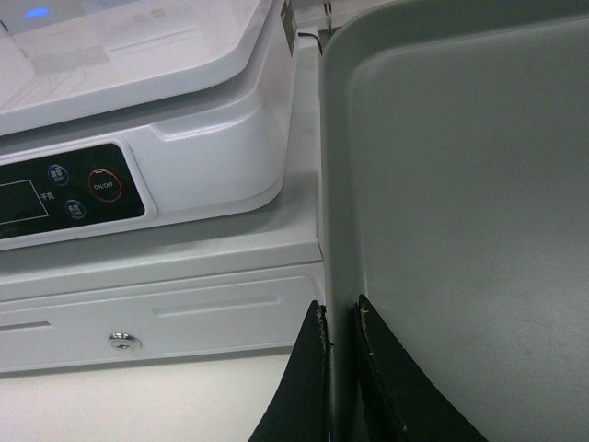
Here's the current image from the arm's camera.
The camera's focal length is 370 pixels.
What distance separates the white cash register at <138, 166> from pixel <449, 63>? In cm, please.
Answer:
Looks like 14.5 centimetres.
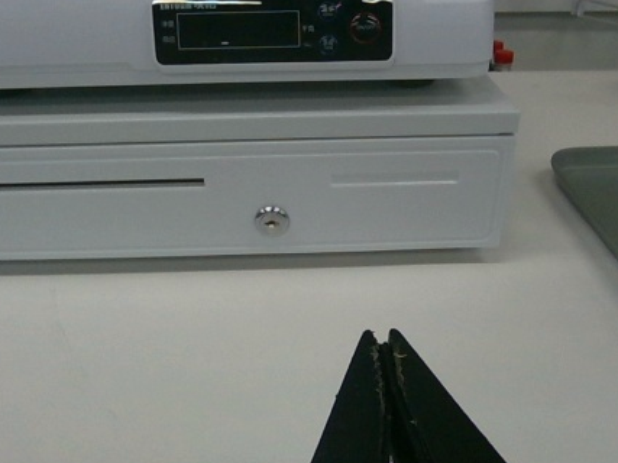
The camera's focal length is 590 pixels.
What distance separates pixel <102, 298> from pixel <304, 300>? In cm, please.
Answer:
Looks like 13.0 centimetres.
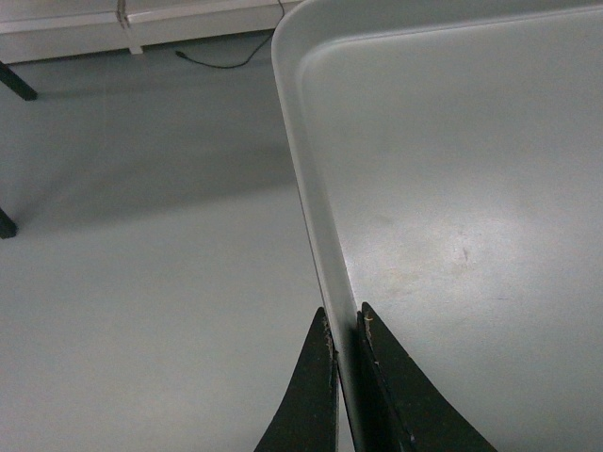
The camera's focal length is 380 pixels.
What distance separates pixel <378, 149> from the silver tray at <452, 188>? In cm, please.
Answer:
Looks like 2.8 centimetres.
